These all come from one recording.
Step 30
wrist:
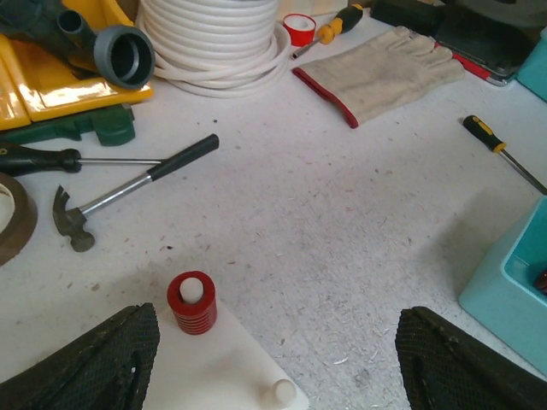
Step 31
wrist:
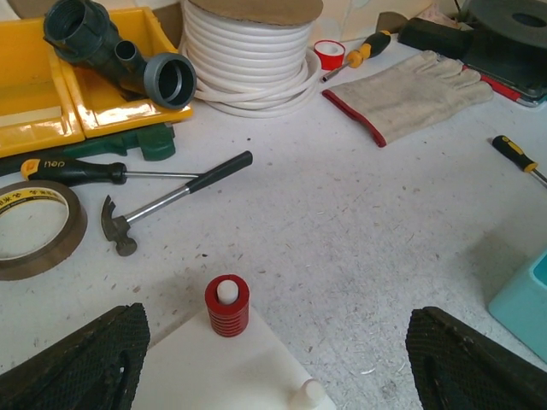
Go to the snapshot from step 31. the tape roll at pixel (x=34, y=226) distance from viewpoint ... 31.4 centimetres
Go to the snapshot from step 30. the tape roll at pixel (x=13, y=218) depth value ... 26.7 centimetres
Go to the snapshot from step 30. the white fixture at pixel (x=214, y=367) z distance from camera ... 23.2 centimetres
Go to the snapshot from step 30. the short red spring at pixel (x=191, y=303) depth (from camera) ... 20.1 centimetres
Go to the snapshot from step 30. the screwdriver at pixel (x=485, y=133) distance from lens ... 41.8 centimetres
